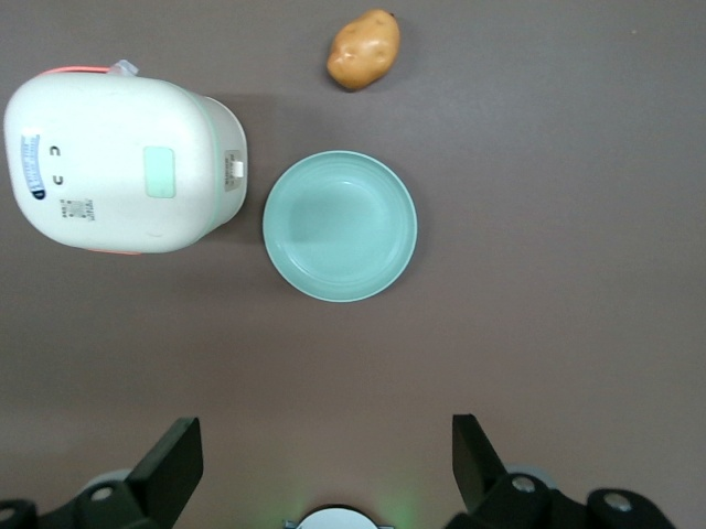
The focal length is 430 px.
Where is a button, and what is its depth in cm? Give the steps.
Position in the image: (160, 172)
Edges: (159, 147), (159, 197)
Apparent size = 197 - 147 = 50 px
Real size ≈ 4.4 cm
Distance = focal length · real size / apparent size = 430 · 4.4 / 50 = 37.8 cm
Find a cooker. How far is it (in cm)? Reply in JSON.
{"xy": [116, 165], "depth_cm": 37.3}
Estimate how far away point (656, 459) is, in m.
0.658
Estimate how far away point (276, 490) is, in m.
0.691
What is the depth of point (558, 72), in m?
0.516
